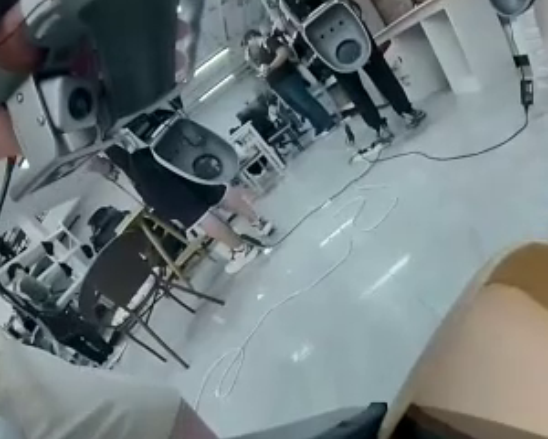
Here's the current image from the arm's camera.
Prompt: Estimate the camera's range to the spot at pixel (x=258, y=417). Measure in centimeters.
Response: The depth is 74.0 centimeters.

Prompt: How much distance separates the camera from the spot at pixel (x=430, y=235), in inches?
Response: It's roughly 30.9 inches from the lens.

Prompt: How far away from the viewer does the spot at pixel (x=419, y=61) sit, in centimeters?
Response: Maybe 217.7 centimeters.

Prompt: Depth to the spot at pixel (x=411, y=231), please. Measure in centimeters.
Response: Somewhere near 87.1 centimeters.

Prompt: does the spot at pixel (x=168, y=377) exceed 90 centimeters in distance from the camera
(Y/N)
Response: Y

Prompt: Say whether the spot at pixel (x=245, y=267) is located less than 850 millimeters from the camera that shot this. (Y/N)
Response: N

